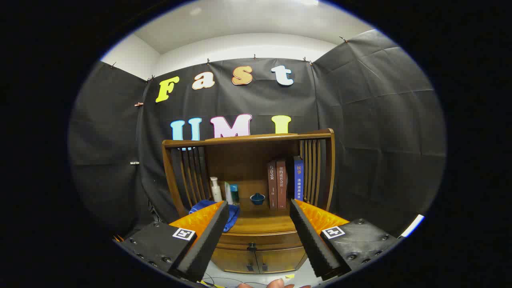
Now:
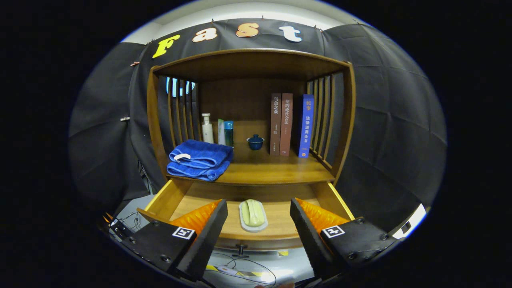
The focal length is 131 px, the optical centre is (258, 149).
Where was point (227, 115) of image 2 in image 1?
[232, 175]
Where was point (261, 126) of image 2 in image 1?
[261, 185]
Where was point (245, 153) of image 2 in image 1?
[249, 208]
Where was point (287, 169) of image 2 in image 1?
[283, 220]
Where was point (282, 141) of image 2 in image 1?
[279, 199]
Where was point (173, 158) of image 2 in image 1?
hidden
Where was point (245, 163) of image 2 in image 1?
[249, 219]
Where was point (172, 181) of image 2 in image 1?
hidden
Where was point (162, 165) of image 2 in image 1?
hidden
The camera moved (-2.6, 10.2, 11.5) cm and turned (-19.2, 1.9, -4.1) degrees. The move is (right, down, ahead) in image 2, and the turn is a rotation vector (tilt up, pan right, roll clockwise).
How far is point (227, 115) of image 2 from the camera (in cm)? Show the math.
Same point in image 1: (232, 175)
Lens distortion: too large to triangulate
Depth by eye ≈ 58.8 cm
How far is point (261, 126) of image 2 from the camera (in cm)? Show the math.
Same point in image 1: (261, 185)
Lens distortion: too large to triangulate
Depth by eye ≈ 60.9 cm
